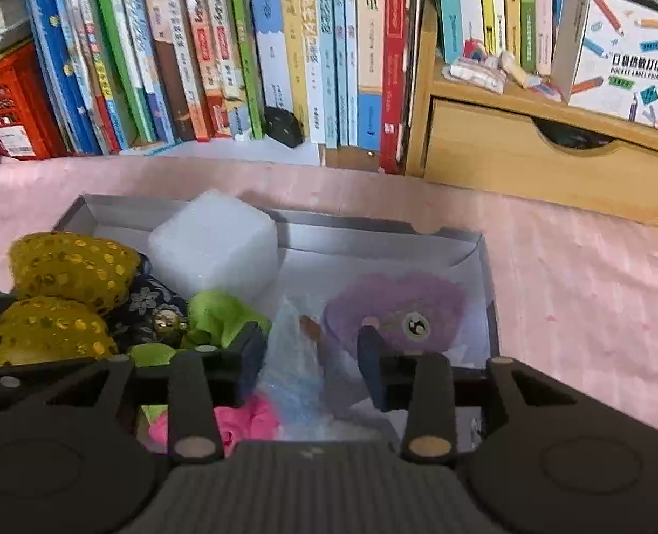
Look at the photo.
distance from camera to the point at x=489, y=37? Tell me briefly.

Depth: 10.8 inches.

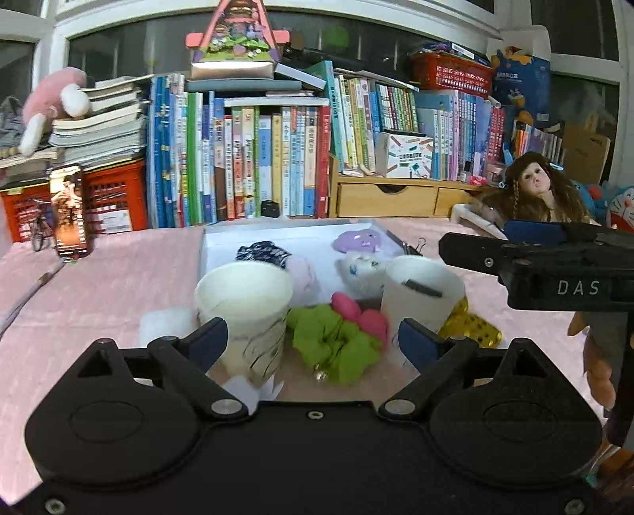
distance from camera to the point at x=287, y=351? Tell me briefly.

Depth: 10.7 inches.

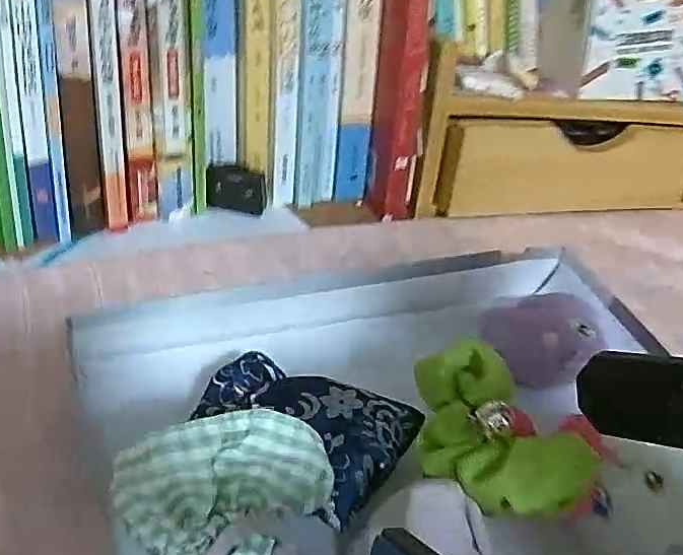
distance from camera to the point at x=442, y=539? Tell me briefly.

Depth: 9.8 inches.

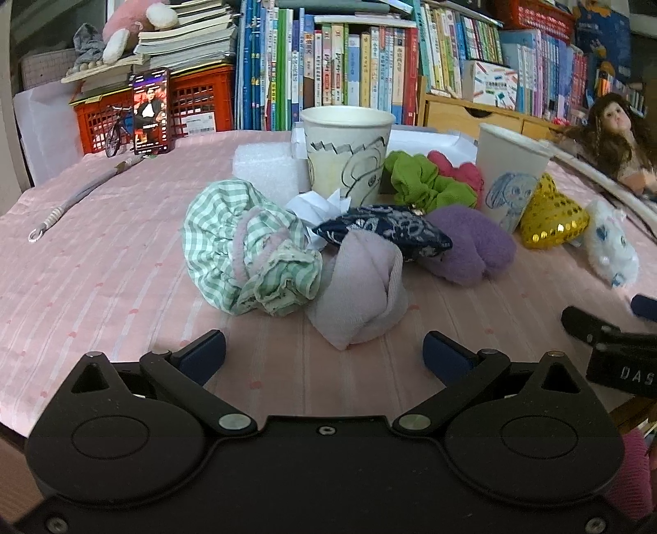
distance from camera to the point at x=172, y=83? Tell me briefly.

Depth: 17.6 inches.

